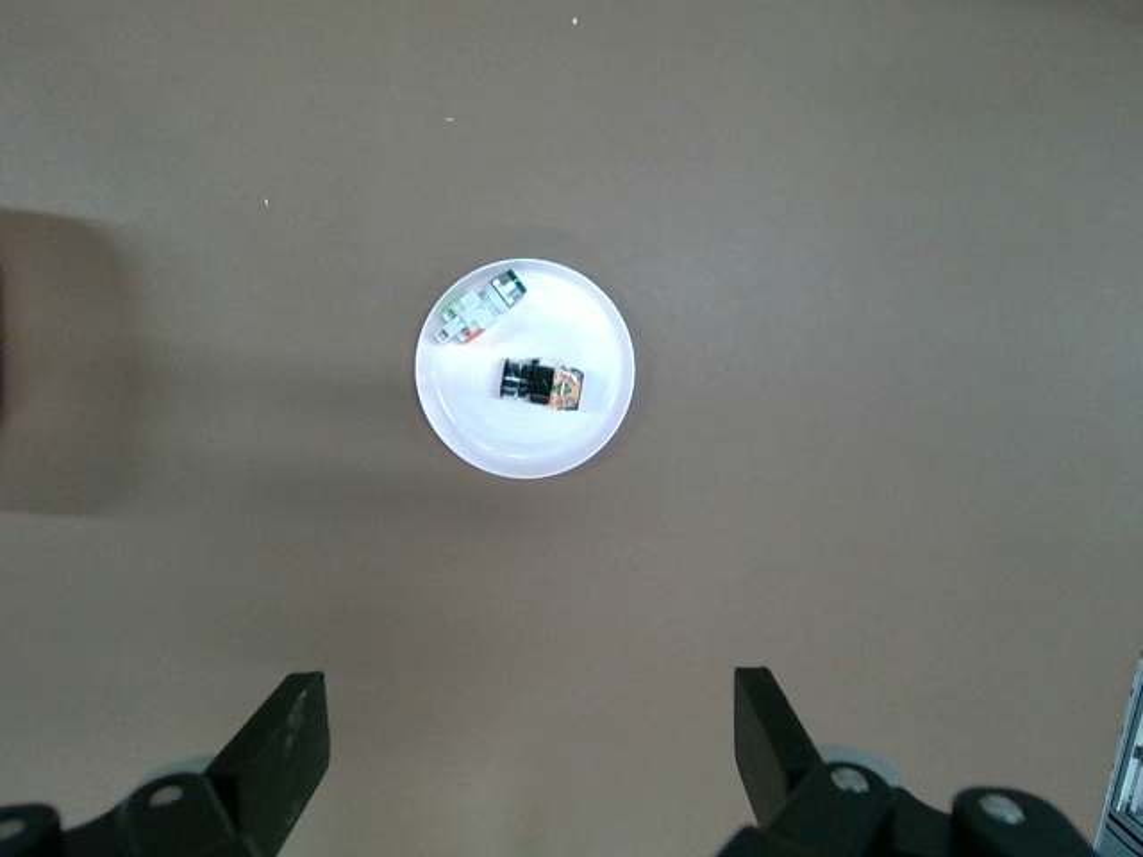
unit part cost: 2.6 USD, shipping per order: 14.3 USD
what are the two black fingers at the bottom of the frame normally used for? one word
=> Gripping
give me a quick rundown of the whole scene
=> A round, shallow white dish sits on a plain grey-brown surface with two small parts on it, one mostly black with a coppery end and one pale grey with green and orange bits. Two black gripper fingers come in from the bottom edge, and there's a dark shadow at the left. Part of another object shows at the lower right edge.
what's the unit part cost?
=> The unit part cost is 2.6 USD.
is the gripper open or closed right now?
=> The gripper is open.
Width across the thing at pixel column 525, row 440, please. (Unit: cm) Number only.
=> 18.5
